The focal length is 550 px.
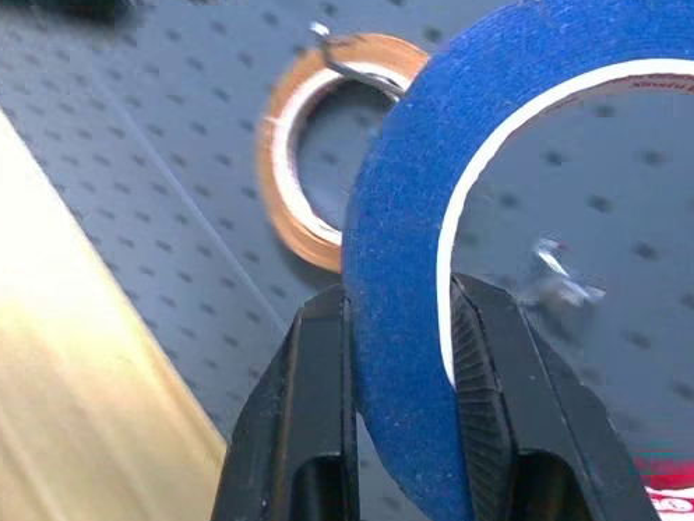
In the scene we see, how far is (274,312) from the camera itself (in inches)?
11.28

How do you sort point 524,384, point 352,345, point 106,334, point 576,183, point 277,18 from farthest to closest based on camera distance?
point 106,334
point 277,18
point 576,183
point 352,345
point 524,384

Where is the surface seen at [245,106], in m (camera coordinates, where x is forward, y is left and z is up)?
(0.262, 0.048, 0.073)

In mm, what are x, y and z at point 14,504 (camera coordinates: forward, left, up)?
(254, 153, -113)

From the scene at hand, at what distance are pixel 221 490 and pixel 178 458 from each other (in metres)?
0.275

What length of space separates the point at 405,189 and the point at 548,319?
5.32 inches

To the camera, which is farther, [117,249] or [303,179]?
[117,249]

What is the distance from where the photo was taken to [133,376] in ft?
1.067

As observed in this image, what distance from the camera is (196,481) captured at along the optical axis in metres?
0.308

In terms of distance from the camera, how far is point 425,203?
92mm

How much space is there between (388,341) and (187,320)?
0.260 m

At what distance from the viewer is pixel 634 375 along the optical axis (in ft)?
0.647

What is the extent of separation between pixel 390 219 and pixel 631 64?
49mm

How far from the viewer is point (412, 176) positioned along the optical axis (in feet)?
0.303

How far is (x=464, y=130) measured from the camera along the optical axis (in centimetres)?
9.4

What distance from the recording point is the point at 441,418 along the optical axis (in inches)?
3.37

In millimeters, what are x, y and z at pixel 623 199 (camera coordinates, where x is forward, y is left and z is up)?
(183, -93, 21)

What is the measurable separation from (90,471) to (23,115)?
0.816ft

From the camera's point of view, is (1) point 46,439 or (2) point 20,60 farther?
(2) point 20,60

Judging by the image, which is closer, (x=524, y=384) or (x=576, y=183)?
(x=524, y=384)

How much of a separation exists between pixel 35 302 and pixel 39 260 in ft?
0.100

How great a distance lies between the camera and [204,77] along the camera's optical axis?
0.272 metres

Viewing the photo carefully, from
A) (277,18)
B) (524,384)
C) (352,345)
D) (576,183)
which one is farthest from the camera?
(277,18)
